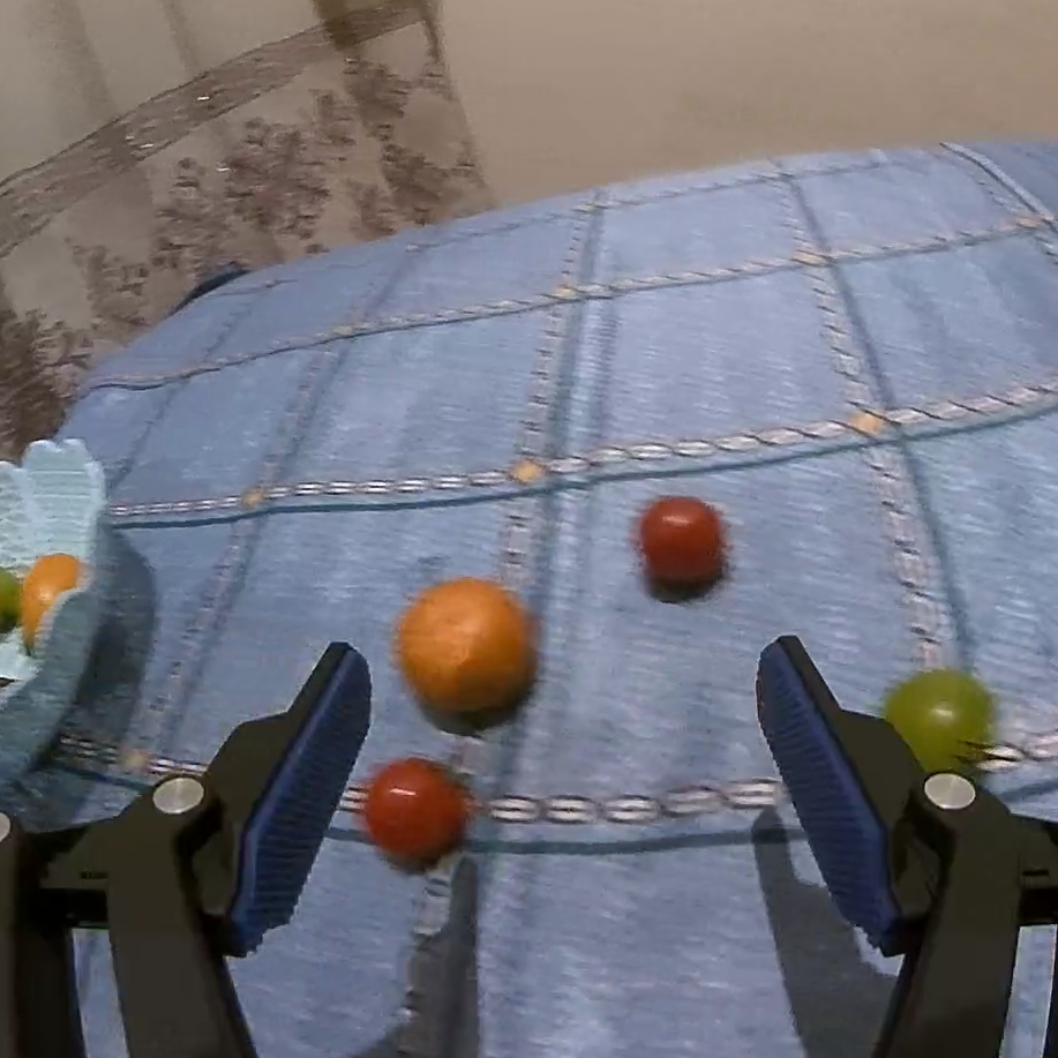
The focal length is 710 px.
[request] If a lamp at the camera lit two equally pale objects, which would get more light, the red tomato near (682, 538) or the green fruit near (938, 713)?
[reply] The green fruit.
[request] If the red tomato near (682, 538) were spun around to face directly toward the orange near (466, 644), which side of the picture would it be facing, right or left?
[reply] Left.
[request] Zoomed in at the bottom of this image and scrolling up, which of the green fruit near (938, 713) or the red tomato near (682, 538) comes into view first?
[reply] The green fruit.
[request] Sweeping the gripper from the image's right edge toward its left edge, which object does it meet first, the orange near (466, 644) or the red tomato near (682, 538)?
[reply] The red tomato.
